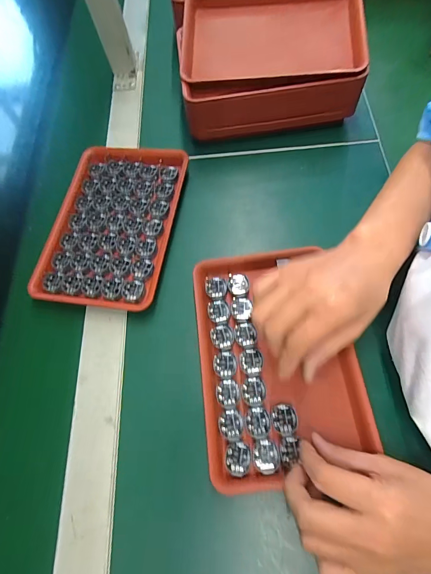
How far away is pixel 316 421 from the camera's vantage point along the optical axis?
32.3 centimetres

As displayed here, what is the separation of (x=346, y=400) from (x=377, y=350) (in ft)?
0.209

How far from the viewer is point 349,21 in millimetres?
454

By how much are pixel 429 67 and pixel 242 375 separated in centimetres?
189.6

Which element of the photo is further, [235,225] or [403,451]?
[235,225]

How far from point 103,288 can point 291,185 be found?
0.284 m

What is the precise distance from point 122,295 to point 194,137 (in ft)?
0.826

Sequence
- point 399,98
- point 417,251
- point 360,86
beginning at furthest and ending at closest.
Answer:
point 399,98, point 360,86, point 417,251

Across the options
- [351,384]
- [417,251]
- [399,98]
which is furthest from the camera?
[399,98]

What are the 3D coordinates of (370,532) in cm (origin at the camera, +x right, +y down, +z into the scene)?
(10.6, 16.7, 22.4)

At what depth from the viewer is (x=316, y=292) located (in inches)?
10.26

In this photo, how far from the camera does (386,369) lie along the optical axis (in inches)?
13.36

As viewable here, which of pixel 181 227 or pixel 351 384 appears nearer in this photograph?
pixel 351 384

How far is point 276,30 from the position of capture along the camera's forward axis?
0.482m

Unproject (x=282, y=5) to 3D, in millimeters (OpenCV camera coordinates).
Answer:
(96, -401, 467)

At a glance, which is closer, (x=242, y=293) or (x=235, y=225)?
(x=242, y=293)

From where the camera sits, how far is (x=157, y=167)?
1.500 feet

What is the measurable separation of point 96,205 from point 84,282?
11.6cm

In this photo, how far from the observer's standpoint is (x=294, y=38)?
0.482 metres

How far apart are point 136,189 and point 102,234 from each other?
0.256 ft

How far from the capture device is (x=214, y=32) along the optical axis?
489 mm

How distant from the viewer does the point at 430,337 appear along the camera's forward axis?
0.264 m

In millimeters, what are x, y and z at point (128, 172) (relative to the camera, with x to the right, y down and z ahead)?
(-123, -162, 463)
